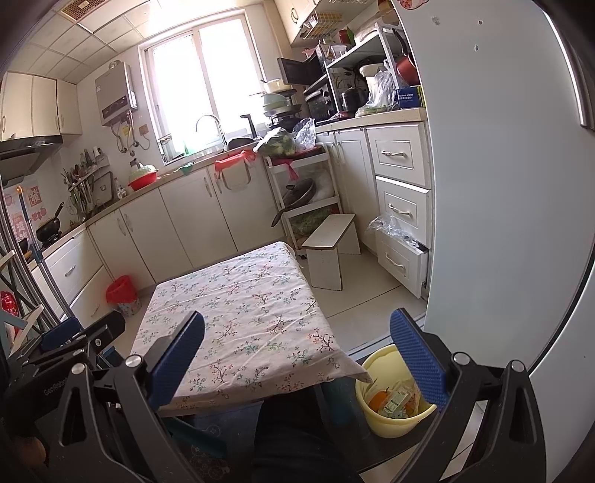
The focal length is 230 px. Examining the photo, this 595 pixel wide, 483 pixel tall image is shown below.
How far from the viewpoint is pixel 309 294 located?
0.503 m

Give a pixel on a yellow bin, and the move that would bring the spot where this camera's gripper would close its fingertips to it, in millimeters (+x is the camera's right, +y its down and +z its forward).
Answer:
(387,394), offset (266, 396, 416)

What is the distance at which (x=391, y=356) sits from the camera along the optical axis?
20.14 inches

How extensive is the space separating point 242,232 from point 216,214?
0.223 m

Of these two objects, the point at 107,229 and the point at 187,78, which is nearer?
the point at 107,229

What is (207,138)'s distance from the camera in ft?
5.769

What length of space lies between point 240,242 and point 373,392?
1.306 metres

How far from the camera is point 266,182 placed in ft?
4.825

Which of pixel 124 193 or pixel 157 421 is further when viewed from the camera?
pixel 124 193

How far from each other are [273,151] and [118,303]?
1518mm

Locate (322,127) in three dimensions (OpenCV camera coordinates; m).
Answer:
(0.150, -0.719, 1.216)

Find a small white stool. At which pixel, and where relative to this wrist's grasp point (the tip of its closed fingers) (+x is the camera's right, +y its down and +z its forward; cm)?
[329, 245], offset (14.5, -5.4, 91.0)

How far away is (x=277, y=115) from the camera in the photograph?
5.062 feet

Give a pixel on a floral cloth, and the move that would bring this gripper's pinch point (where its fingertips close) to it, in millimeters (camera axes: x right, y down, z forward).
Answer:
(242, 319), offset (-125, 121, 359)

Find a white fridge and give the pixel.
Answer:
(502, 185)

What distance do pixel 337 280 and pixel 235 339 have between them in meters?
0.753

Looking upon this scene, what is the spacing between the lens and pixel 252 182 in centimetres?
145.0

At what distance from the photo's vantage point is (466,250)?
0.391m

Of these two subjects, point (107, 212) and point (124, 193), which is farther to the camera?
point (124, 193)

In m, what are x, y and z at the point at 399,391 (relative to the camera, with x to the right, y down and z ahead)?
(0.275, 0.382, 0.487)

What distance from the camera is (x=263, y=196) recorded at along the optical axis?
1.504 m
